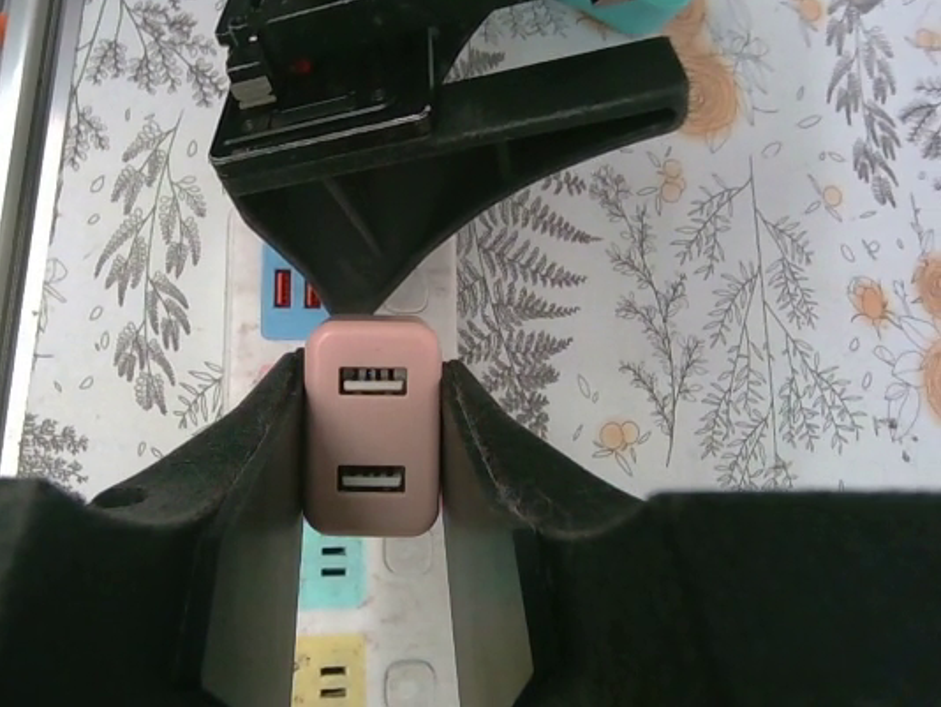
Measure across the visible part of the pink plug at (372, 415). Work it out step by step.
Physical size ~ 4.0 cm
Edge pixels: (371, 534), (374, 318)
Apparent size = sqrt((374 - 371)**2 + (534 - 318)**2) = 216 px
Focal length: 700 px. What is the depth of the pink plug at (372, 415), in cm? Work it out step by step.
Depth = focal length * physical size / apparent size = 700 * 4.0 / 216 = 13.0 cm
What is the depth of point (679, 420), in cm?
27.5
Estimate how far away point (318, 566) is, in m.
0.216
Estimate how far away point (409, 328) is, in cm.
12.8
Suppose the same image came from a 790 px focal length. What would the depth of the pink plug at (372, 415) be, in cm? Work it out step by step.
Depth = focal length * physical size / apparent size = 790 * 4.0 / 216 = 14.6 cm
